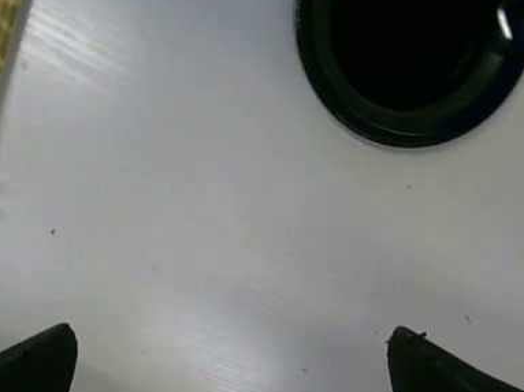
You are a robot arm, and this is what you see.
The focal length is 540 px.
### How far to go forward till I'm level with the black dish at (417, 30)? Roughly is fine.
237 millimetres ahead.

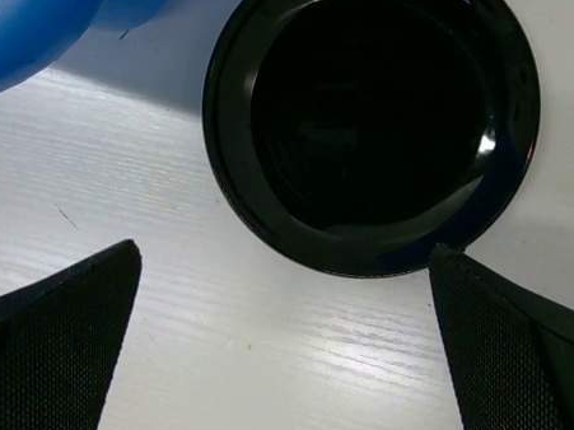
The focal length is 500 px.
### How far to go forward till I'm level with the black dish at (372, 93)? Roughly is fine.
101 millimetres ahead.

